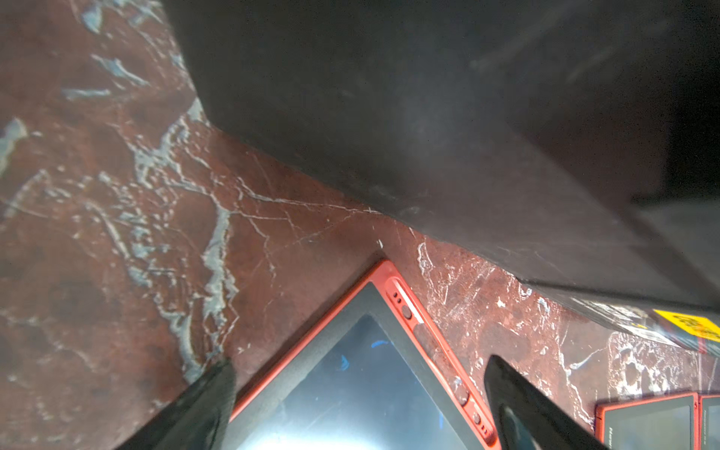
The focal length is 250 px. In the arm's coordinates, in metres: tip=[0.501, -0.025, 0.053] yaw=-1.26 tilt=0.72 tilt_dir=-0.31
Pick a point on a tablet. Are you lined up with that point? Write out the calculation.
Tablet: at (371, 385)
Going straight down, the gripper lands at: (334, 344)
Error right in the image ≈ 0.020 m
Error up in the image ≈ -0.021 m
Image right, in the arm's axes = (cos(yaw), sin(yaw)) = (cos(-1.26), sin(-1.26)) = (0.306, -0.952)
Image up, in the arm's axes = (-sin(yaw), cos(yaw)) = (0.952, 0.306)
Move = error right × image right + error up × image up = 0.020 × (0.306, -0.952) + (-0.021) × (0.952, 0.306) = (-0.014, -0.025) m
Target = tip + move = (0.501, -0.025) + (-0.014, -0.025) = (0.487, -0.050) m
Length of the move = √((-0.014)² + (-0.025)²) = 0.029 m
Lined up (within 0.02 m)? 0.029 ≥ 0.02, so no
